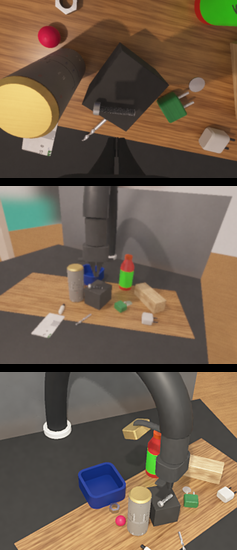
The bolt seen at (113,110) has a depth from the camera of 0.18 m.
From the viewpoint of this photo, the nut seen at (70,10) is 0.20 m away.
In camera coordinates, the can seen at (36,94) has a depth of 0.11 m.
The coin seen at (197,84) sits 0.25 m from the camera.
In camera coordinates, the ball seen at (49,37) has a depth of 0.20 m.
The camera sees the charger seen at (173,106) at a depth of 0.24 m.
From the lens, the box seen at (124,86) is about 0.18 m away.
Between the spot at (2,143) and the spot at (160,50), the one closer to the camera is the spot at (160,50).
